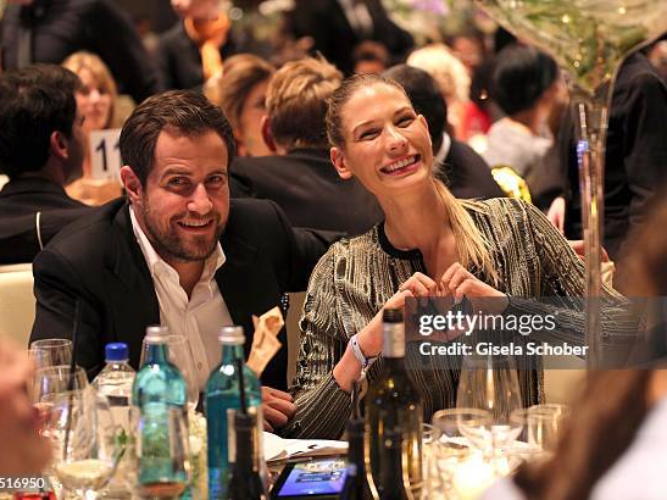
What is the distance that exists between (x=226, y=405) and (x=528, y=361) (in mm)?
774

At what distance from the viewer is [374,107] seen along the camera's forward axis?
9.45ft

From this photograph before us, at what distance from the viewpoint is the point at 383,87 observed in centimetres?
292

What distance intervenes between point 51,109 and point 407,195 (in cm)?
150

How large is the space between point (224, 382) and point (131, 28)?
4.98 meters

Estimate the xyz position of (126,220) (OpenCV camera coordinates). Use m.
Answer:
(-0.50, -0.07, 2.89)

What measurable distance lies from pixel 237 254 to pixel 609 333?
3.19 ft

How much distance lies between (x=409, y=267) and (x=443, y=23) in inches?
243

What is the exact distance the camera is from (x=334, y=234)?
3.32 meters

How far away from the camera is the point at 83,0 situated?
6.36 metres

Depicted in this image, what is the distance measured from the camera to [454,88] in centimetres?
686

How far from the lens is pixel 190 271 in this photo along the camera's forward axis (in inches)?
114

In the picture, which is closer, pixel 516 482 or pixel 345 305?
pixel 516 482

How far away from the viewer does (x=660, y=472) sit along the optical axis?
965 millimetres

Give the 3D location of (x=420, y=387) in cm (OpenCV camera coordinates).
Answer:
(19, 31, 269)

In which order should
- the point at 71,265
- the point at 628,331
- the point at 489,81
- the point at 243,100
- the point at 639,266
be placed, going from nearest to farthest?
1. the point at 639,266
2. the point at 628,331
3. the point at 71,265
4. the point at 243,100
5. the point at 489,81

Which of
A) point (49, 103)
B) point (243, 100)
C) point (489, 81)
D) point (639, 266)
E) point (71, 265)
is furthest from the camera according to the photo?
point (489, 81)

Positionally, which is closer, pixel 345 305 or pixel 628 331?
pixel 628 331

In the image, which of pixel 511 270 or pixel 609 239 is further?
pixel 609 239

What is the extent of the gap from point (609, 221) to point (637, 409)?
11.8ft

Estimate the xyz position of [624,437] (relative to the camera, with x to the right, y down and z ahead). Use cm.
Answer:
(24, 15, 98)

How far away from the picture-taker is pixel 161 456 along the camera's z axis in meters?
1.75

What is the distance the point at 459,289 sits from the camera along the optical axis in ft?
8.15
